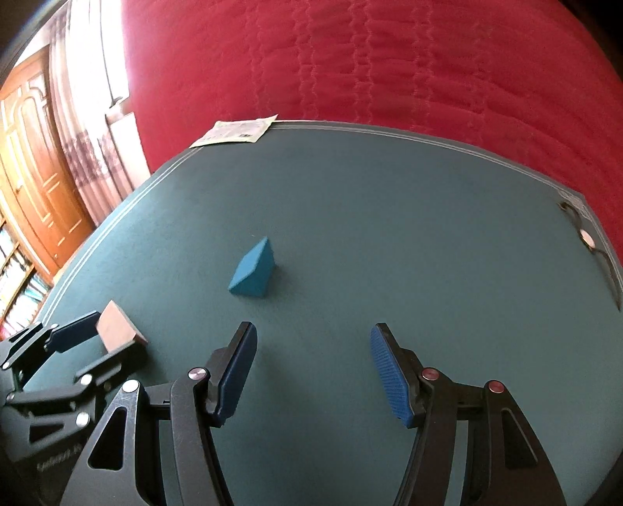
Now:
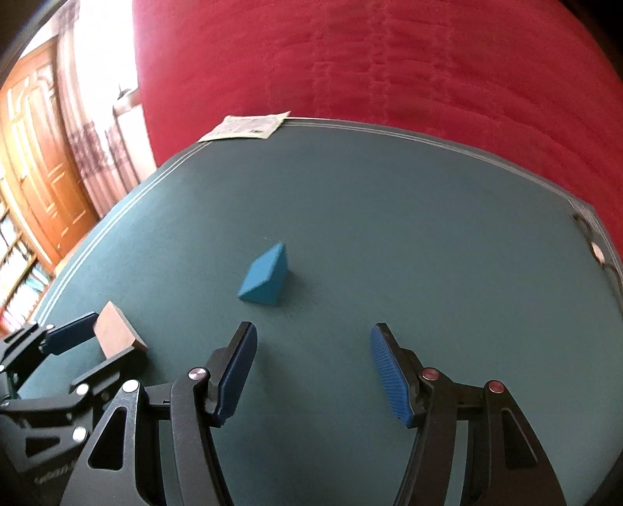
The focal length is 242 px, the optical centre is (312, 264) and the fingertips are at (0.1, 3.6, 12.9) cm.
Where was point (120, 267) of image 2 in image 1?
[119, 267]
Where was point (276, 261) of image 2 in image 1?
[260, 255]
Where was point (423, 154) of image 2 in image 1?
[413, 152]
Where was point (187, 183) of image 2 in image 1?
[181, 188]
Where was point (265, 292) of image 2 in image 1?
[253, 284]
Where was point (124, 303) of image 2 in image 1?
[124, 303]
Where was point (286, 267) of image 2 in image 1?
[272, 261]
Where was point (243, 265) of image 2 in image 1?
[233, 262]
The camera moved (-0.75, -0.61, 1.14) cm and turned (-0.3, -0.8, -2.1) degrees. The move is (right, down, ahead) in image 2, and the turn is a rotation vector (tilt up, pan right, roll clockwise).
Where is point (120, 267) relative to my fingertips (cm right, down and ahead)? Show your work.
In image 1: (119, 267)
Lens distortion: too large to triangulate
Depth by eye: about 17.7 cm
Right of the camera: about -18.4 cm
Down from the camera: about 0.3 cm
From the fingertips = (right, down, depth) - fingertips = (-18.4, 0.3, 17.7) - (0.1, 3.6, 12.9) = (-18.5, -3.3, 4.8) cm
Between the fingers? no
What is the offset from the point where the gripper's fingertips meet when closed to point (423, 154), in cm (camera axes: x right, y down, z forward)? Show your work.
In image 1: (413, 152)
Lens distortion: too large to triangulate
Depth by eye: about 26.1 cm
Right of the camera: about 14.1 cm
Down from the camera: about -14.0 cm
From the fingertips = (right, down, depth) - fingertips = (14.1, -14.0, 26.1) - (0.1, 3.6, 12.9) = (14.0, -17.6, 13.2) cm
Between the fingers? no
